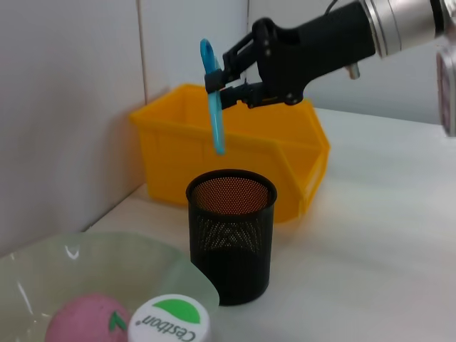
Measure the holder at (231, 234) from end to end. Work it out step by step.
Physical size ≈ 12.9 cm
Endpoints: (231, 169), (231, 305)
Size in the image = 305 − 169 = 136 px
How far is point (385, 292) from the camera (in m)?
0.426
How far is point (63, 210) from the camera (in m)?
0.477
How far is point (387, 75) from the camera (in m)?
0.831
